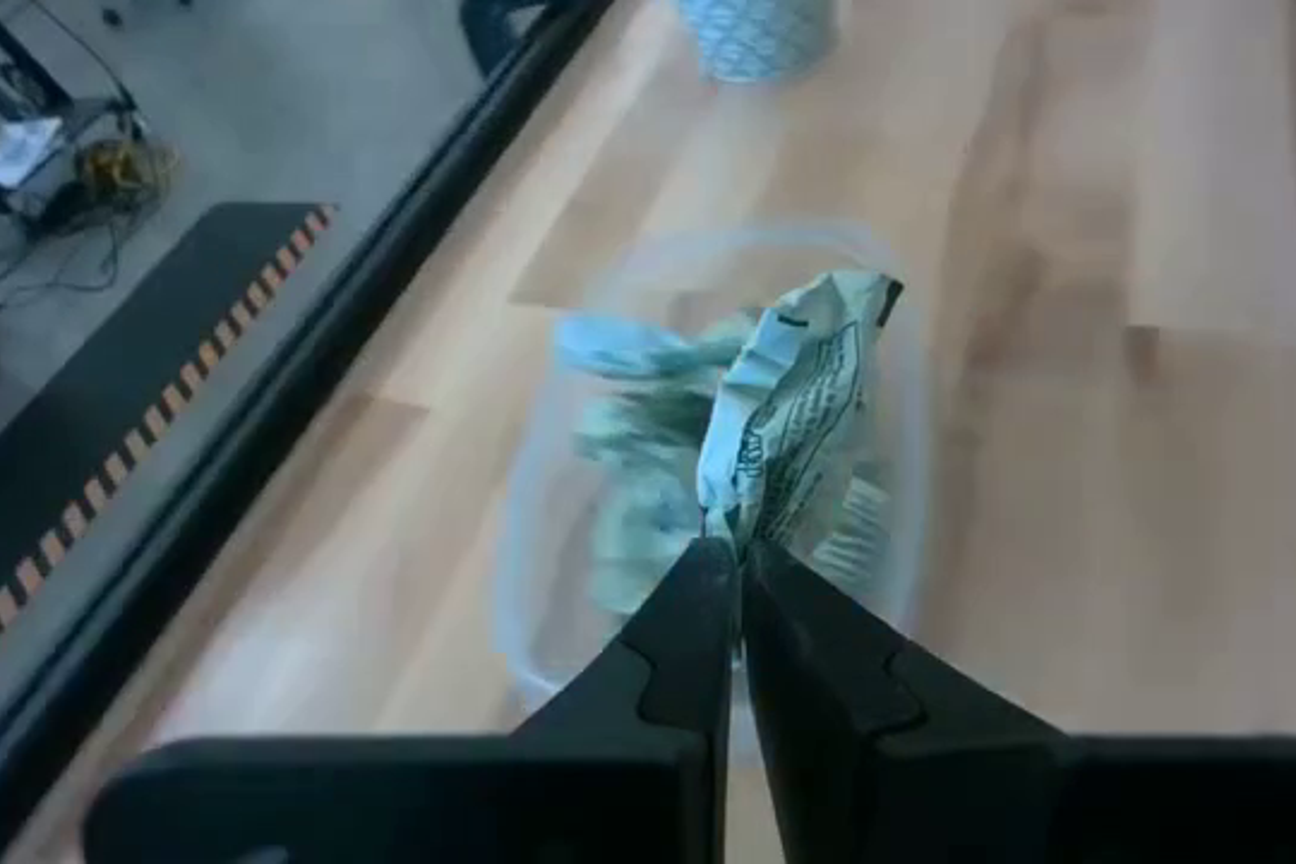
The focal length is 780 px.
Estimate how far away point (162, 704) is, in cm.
24.3
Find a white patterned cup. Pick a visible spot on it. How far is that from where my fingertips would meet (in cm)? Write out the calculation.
Where the fingertips would meet: pixel (738, 575), depth ≈ 11.0 cm
White patterned cup: pixel (738, 46), depth ≈ 33.9 cm
Forward = object depth - fingertip depth = 33.9 - 11.0 = 22.9 cm
Right of the fingertips ≈ 2.1 cm
Down from the fingertips ≈ -19.1 cm
Total distance = √(forward² + right² + down²) = √(22.9² + 2.1² + (-19.1)²) = 29.9 cm
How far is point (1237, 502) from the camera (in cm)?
19.2
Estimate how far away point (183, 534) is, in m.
0.263
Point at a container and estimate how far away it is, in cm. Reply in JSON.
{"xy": [685, 279], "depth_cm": 29.2}
